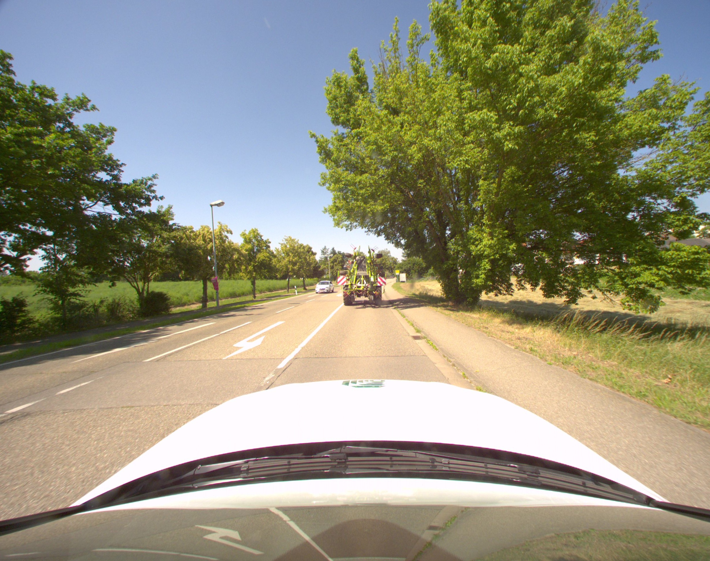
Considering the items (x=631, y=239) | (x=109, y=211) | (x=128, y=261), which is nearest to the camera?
(x=631, y=239)

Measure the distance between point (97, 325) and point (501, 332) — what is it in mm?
18142

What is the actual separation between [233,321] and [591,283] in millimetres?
12915

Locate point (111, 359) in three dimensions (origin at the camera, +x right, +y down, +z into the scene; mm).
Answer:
(-5200, 1662, 5548)

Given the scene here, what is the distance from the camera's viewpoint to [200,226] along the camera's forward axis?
21.3m

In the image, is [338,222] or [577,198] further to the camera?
[338,222]

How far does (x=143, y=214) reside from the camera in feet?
42.5

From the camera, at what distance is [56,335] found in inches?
439

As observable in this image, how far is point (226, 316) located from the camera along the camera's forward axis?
12.2 meters

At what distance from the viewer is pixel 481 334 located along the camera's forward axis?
263 inches

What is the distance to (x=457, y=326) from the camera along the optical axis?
7.82 meters

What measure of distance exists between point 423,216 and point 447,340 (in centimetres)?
690

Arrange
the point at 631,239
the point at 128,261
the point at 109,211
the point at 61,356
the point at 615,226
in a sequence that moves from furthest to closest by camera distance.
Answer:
the point at 128,261
the point at 109,211
the point at 631,239
the point at 615,226
the point at 61,356

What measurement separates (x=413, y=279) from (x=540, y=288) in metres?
59.8

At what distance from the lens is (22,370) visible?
4953 mm

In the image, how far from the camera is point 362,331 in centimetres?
797

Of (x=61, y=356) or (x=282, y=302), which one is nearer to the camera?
(x=61, y=356)

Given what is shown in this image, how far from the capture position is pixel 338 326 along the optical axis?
28.9ft

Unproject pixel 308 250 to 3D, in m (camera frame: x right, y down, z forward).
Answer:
(-9.90, -5.48, 51.33)

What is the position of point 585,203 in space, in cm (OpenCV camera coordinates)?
(725, -238, 855)

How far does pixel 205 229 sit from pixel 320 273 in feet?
102

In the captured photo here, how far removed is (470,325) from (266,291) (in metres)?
44.6
